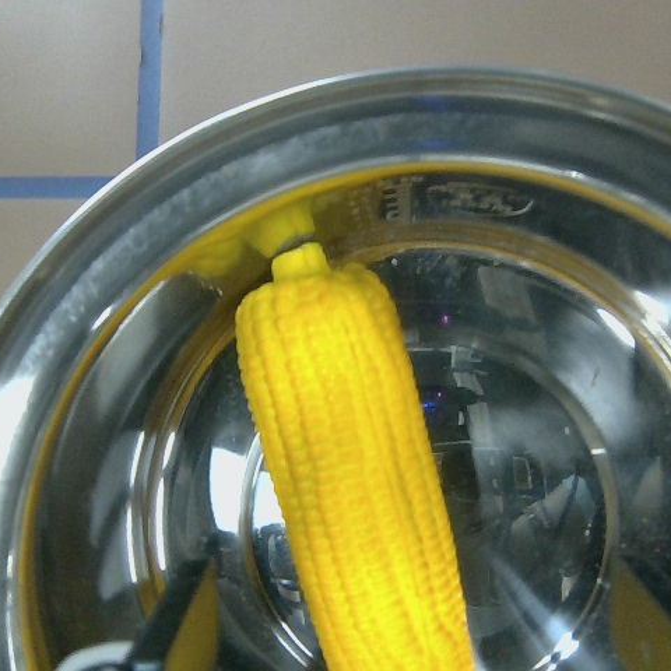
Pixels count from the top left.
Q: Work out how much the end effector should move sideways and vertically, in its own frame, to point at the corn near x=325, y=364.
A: Shift 2.2 cm to the left and 4.8 cm up.
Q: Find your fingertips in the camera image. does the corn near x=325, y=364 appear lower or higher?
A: In the camera image, the corn near x=325, y=364 appears higher than the fingertips.
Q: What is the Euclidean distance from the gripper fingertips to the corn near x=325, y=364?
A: Around 5.9 cm, I'd say.
